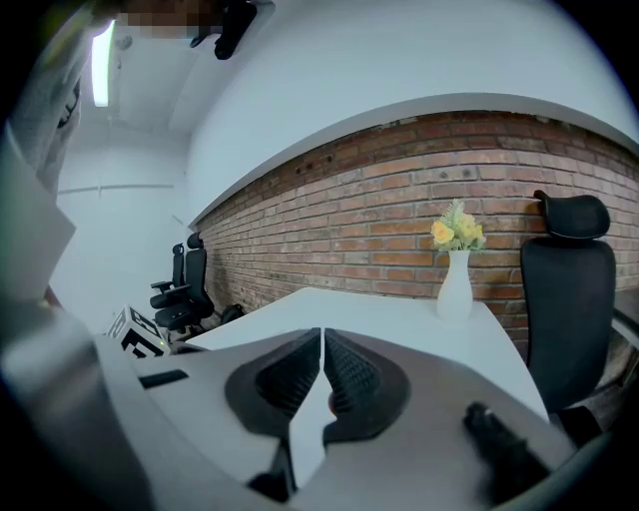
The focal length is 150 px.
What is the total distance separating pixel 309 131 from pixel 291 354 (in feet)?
2.418

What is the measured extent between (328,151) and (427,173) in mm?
453

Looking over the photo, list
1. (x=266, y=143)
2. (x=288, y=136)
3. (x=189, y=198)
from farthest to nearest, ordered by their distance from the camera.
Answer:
(x=189, y=198) > (x=266, y=143) > (x=288, y=136)

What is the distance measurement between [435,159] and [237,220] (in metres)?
1.404

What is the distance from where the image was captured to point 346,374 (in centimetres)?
7.8

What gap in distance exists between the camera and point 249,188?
1.051 meters

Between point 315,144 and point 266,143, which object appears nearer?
point 315,144

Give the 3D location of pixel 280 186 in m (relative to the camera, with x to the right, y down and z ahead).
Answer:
(-0.247, -0.428, 0.858)

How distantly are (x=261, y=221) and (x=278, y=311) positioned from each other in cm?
69.5

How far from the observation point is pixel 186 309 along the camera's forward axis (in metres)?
1.236

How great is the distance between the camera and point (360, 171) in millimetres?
580

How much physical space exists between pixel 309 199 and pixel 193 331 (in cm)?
204.8

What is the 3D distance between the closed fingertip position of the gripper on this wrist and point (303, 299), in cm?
58.4

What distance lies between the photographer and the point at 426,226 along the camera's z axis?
477 millimetres

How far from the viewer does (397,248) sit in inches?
21.57

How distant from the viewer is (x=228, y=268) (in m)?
1.472

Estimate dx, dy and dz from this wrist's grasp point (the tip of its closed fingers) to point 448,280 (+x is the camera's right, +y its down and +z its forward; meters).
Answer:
(0.374, 0.018, 0.248)

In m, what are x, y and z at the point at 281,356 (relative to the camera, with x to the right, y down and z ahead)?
(-0.021, 0.053, 0.070)

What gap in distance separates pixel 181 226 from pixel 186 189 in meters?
0.643

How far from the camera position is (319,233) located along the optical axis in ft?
2.433

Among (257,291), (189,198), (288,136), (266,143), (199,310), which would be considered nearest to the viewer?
(288,136)

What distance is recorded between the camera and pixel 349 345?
83 mm

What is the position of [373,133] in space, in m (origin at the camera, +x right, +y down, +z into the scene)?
(0.225, -0.519, 0.515)

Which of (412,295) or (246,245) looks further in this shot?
(246,245)

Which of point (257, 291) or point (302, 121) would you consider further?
point (257, 291)

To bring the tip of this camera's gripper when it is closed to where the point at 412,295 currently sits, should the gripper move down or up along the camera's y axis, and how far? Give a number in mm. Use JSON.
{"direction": "down", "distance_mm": 104}

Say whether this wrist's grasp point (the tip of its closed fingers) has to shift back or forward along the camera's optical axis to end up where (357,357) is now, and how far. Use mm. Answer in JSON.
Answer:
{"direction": "back", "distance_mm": 34}
